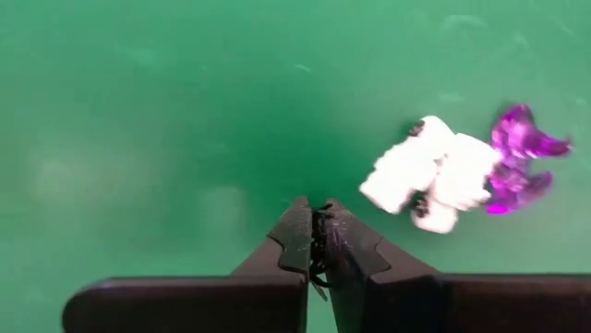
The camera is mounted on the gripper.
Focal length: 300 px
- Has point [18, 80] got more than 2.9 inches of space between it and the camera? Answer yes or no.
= Yes.
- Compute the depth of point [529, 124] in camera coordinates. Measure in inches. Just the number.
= 4.0
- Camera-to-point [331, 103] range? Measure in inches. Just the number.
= 4.2
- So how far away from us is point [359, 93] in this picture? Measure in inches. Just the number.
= 4.1
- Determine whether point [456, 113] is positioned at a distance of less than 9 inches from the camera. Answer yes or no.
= Yes.
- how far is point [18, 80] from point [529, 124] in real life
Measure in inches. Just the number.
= 7.1
